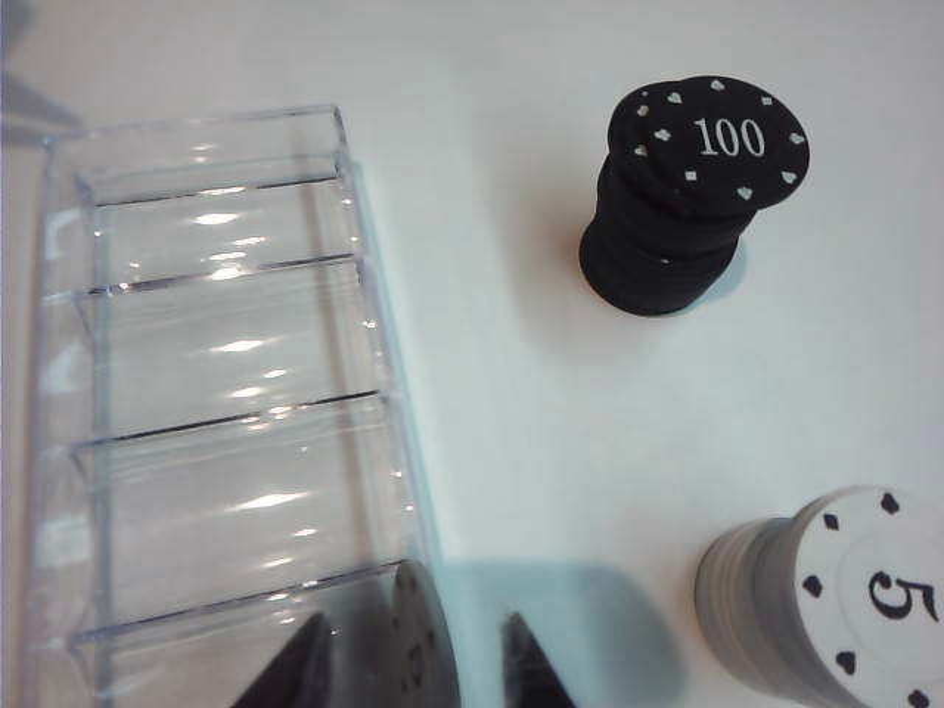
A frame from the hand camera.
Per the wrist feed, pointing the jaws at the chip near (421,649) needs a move down.
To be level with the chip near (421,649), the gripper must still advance 0.6 inches.
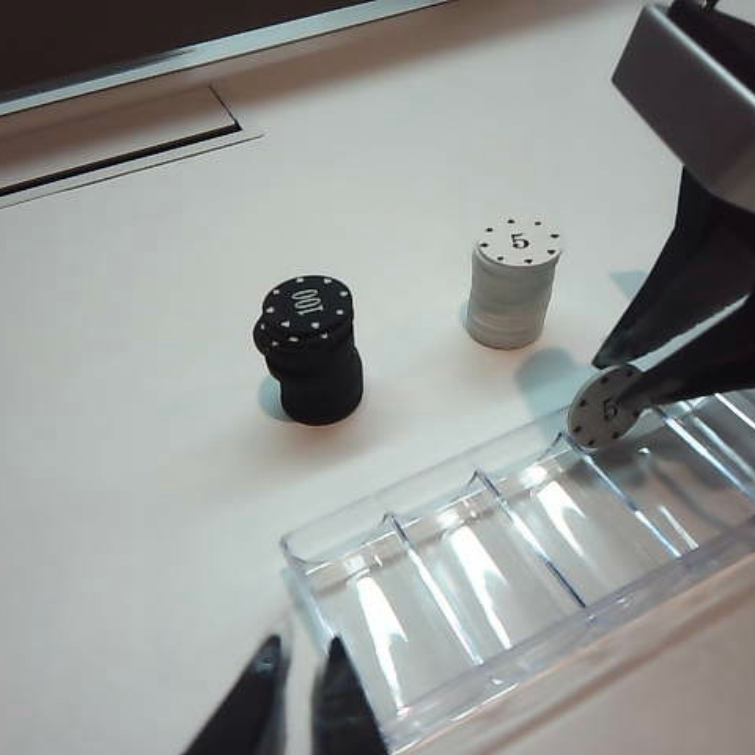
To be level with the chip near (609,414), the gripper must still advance 7.0 inches.
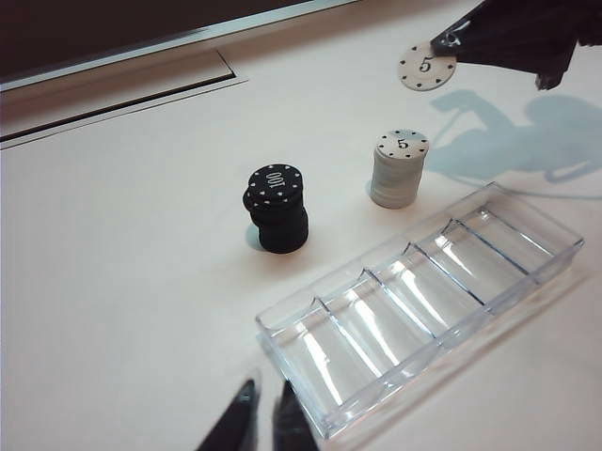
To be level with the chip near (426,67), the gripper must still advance 9.3 inches.
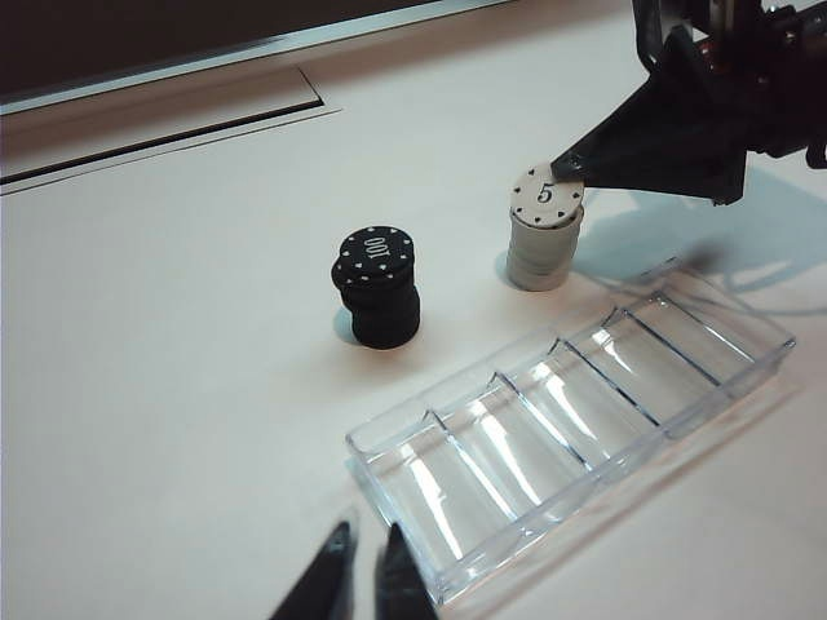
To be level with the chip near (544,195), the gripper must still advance 9.6 inches.
